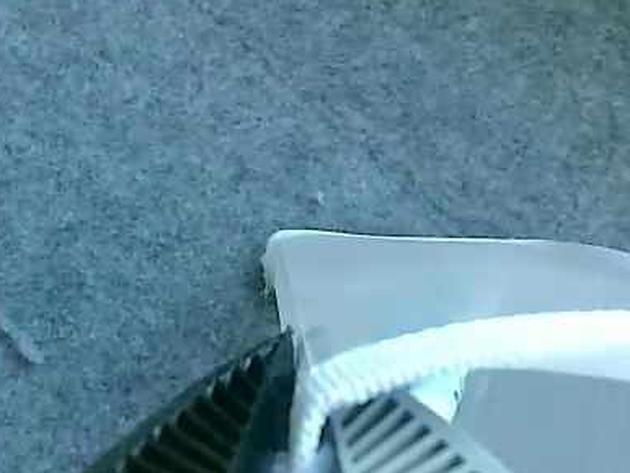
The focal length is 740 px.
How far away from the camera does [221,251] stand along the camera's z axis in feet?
1.01

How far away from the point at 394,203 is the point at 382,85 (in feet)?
0.19

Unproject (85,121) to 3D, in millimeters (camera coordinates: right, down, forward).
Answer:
(-100, -50, 324)

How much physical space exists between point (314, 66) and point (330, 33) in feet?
0.06

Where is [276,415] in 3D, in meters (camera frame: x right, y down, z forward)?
(-0.006, 0.030, 0.122)

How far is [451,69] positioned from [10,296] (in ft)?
0.70

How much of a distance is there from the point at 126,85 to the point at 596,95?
210 mm

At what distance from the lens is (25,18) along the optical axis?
33.9 cm

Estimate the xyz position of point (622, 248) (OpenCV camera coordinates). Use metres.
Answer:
(0.129, 0.005, 0.310)

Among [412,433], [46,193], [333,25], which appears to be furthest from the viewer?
[333,25]

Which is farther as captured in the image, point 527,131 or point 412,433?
point 527,131

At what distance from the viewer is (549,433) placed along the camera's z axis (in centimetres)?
26.8

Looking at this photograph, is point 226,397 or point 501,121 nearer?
point 226,397

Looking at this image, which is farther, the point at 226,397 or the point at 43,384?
the point at 43,384

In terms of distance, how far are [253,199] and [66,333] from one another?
3.67 inches

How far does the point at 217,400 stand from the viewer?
117 millimetres

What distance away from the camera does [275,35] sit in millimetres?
340

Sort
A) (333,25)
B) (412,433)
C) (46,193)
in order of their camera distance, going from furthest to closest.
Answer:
(333,25)
(46,193)
(412,433)

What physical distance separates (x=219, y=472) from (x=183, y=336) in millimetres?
200

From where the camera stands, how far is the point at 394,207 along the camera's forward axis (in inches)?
12.38

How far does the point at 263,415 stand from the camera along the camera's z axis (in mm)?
116

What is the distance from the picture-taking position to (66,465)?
0.28 metres

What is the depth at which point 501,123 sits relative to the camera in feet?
1.08
